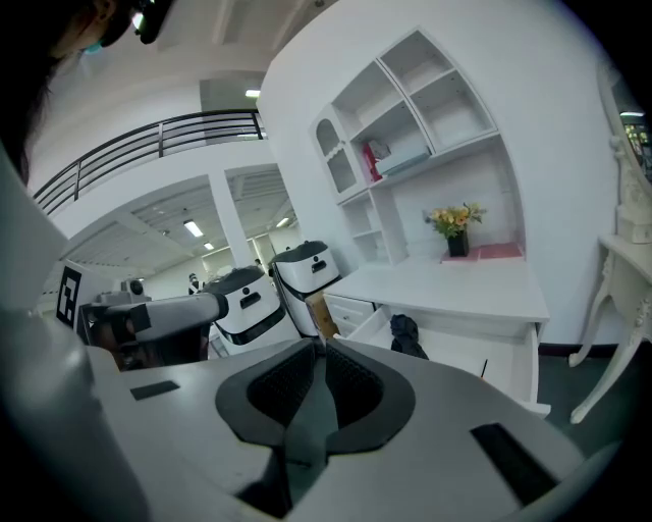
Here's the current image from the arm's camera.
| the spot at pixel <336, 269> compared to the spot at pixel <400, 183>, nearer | spot at pixel <400, 183> |
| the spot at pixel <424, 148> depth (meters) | 0.48 |
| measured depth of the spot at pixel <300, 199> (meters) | 1.81 |
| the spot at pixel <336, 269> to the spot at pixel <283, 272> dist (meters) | 0.50 |
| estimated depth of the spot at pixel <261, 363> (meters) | 0.07 |
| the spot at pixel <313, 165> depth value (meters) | 1.39 |
